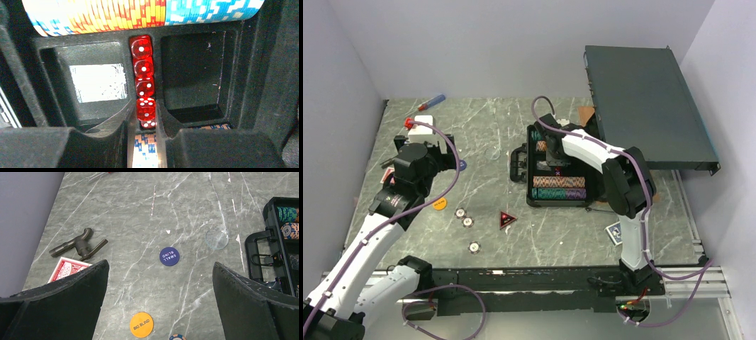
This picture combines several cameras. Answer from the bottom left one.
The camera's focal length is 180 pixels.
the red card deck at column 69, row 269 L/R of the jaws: Left
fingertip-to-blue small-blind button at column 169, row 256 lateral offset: Right by 1 cm
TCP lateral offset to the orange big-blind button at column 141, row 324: Left by 5 cm
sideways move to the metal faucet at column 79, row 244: Left by 20 cm
